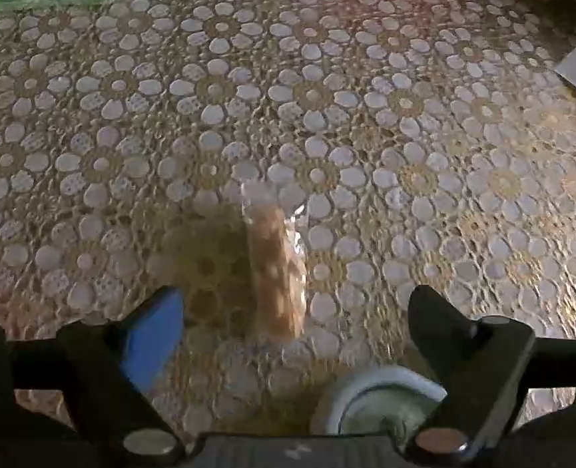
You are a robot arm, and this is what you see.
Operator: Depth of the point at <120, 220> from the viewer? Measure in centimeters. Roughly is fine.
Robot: It's 20 centimeters away.
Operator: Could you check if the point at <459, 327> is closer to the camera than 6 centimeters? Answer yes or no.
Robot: No.
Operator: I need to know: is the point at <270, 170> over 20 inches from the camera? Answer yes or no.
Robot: No.
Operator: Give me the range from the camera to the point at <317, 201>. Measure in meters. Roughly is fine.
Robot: Roughly 0.22 meters.
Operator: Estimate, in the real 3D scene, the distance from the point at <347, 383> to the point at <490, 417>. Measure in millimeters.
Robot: The distance is about 110 millimeters.
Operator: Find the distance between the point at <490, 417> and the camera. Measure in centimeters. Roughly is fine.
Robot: 7 centimeters.
